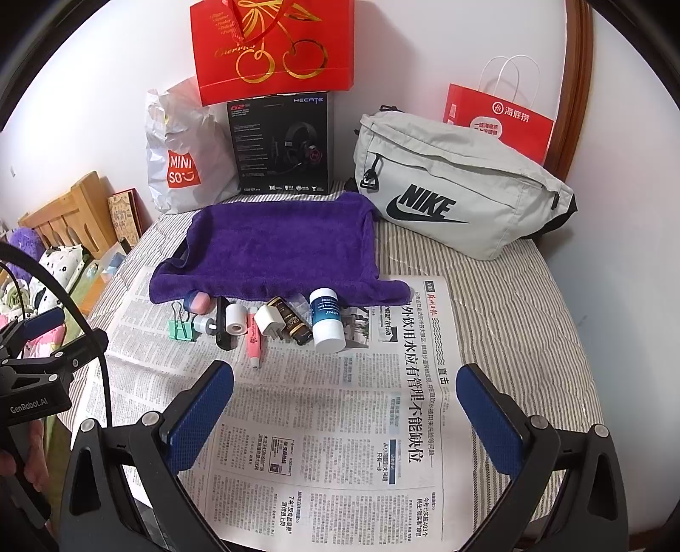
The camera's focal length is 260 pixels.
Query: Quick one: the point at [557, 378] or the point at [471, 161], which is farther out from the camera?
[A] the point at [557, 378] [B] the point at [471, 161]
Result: B
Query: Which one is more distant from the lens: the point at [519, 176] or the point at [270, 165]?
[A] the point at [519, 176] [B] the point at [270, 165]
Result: B
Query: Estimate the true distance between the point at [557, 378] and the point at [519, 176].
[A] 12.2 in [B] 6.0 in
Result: A
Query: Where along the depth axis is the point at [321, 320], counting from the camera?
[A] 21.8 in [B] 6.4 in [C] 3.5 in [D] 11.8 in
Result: D
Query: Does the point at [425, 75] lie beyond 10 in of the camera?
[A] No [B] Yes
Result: B
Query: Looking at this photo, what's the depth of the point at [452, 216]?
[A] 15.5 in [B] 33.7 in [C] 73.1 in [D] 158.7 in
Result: A
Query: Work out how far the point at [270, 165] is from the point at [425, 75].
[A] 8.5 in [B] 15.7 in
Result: B
